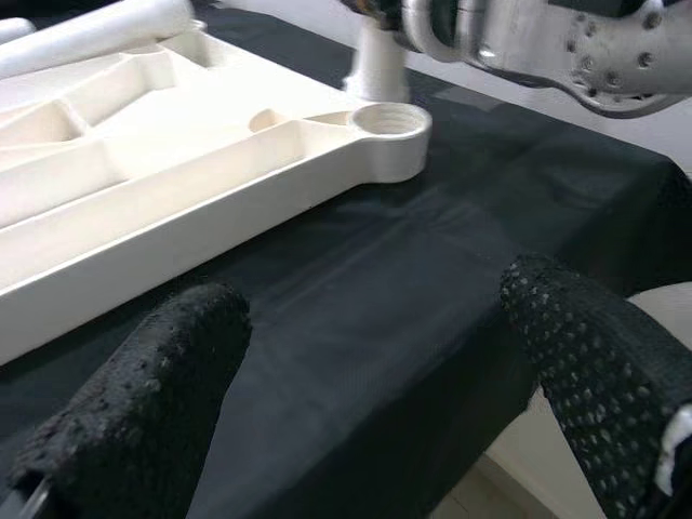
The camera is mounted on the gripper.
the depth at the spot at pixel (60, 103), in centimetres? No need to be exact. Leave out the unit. 33
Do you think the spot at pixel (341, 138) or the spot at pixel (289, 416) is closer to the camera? spot at pixel (289, 416)
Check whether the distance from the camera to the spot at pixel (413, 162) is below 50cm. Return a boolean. True
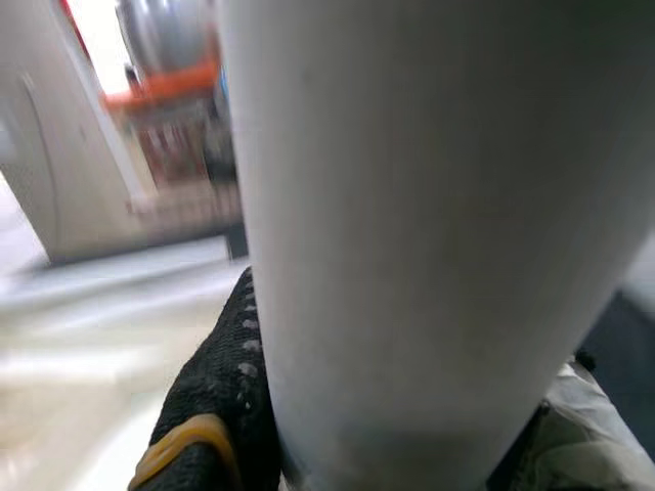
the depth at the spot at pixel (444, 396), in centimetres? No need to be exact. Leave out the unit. 6
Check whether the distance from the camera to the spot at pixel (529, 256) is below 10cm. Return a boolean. True
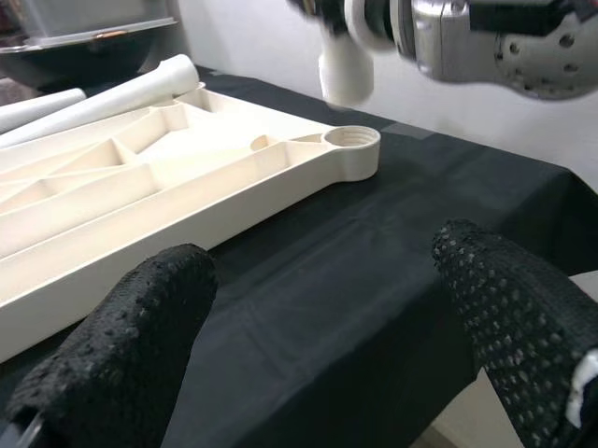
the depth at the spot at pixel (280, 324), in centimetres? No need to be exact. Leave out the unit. 22
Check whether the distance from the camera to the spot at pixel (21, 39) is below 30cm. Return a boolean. False
